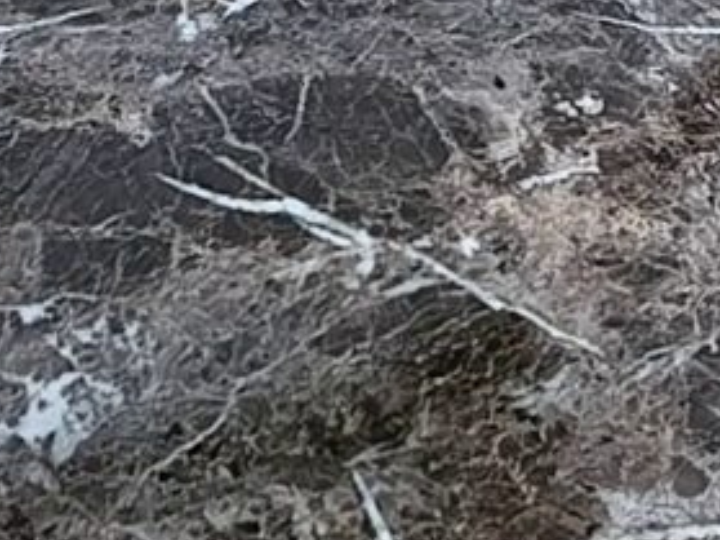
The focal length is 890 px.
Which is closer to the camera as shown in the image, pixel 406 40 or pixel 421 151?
pixel 421 151

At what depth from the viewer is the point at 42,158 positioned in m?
0.298

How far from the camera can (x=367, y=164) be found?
333 millimetres

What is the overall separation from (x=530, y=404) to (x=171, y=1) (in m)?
0.215

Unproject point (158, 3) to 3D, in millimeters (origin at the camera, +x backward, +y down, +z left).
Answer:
(-349, -111, 82)

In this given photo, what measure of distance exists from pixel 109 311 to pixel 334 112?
0.398 feet

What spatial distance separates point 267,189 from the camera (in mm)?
315

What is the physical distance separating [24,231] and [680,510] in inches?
9.69

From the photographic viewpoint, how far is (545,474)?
11.24 inches

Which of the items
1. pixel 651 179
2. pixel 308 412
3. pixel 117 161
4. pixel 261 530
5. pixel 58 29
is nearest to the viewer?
pixel 261 530

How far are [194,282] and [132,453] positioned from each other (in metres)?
0.062

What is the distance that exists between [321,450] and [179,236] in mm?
87

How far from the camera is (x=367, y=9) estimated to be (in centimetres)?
37.8

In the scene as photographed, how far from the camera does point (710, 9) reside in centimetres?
46.0

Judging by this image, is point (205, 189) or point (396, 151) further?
point (396, 151)

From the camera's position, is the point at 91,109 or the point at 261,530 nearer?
the point at 261,530

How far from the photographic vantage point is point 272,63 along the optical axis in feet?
1.140

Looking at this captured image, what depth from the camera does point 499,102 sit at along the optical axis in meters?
0.369

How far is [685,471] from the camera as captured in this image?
301mm

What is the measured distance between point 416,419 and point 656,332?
11.0 centimetres

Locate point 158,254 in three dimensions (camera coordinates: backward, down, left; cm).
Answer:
(-29.1, -0.6, 6.7)

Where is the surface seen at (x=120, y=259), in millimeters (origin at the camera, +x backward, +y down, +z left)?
(-286, -4, 79)

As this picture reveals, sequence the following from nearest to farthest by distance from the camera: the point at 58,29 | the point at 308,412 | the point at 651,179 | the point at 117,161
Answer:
the point at 308,412 < the point at 117,161 < the point at 58,29 < the point at 651,179
